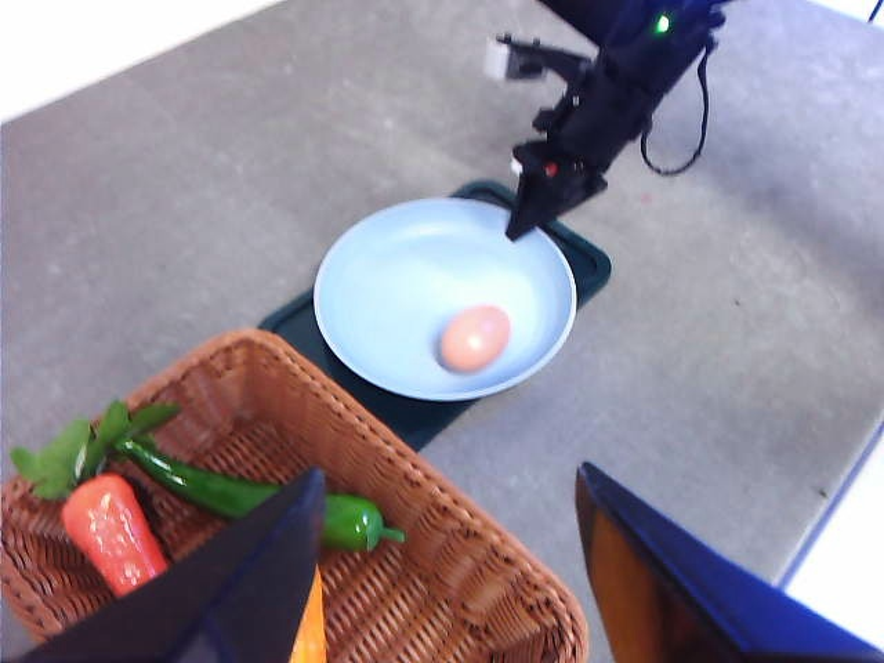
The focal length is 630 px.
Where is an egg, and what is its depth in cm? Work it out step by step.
Pixel: (474, 341)
Edges: (441, 339), (508, 339)
Size in pixels = 508 - 441 = 67 px
Actual size ~ 5.1 cm
Depth = focal length * actual size / size in pixels = 630 * 5.1 / 67 = 48.0 cm
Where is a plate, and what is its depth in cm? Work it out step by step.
Pixel: (421, 261)
Edges: (314, 299), (575, 299)
Size in pixels = 575 - 314 = 261 px
Actual size ~ 20.4 cm
Depth = focal length * actual size / size in pixels = 630 * 20.4 / 261 = 49.2 cm
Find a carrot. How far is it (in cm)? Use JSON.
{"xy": [102, 517], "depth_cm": 34.1}
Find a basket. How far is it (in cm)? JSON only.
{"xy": [456, 594], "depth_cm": 37.0}
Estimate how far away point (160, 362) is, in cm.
48.1
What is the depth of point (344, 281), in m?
0.51
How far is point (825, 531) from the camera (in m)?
0.42
